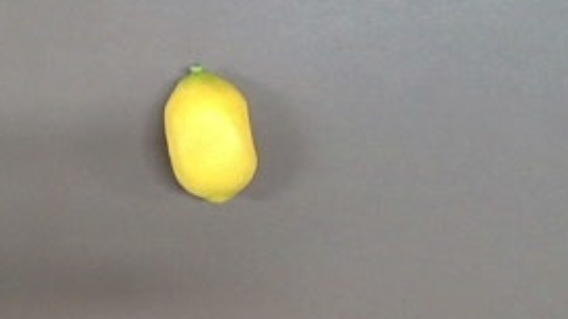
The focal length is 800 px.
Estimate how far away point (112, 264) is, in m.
0.607
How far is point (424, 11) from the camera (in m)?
0.534
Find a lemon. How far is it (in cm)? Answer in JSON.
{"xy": [206, 120], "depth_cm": 50.7}
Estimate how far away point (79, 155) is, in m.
0.587
